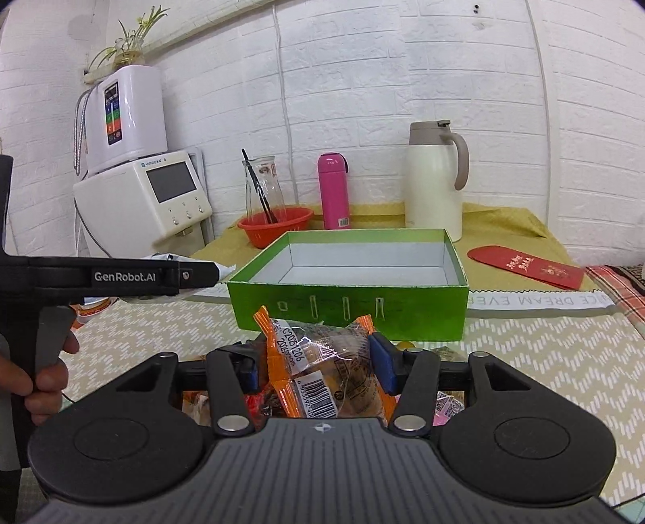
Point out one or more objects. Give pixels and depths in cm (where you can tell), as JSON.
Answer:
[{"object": "orange-edged clear pastry pack", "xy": [323, 371]}, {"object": "green box", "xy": [347, 306], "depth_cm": 31.4}]

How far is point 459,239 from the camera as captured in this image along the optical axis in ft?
1.981

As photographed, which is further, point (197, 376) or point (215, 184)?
point (215, 184)

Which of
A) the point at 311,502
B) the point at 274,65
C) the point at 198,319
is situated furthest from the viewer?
the point at 274,65

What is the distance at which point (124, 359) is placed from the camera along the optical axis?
31.6 centimetres

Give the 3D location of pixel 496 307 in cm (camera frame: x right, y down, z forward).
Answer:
(22.5, 6.0, 34.4)

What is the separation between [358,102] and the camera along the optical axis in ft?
2.108

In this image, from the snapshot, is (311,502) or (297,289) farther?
(297,289)

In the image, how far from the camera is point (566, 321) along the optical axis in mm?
283

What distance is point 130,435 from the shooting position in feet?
0.143

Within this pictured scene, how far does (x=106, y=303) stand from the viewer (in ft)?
2.150

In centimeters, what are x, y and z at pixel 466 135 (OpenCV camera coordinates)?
(32.9, -29.2, 59.9)

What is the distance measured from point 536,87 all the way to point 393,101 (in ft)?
1.213

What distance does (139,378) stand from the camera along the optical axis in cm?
7.1

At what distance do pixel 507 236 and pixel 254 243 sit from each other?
1.917ft

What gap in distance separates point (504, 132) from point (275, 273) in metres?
0.599

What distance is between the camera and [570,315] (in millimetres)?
291

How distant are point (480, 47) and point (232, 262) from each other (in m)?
0.758
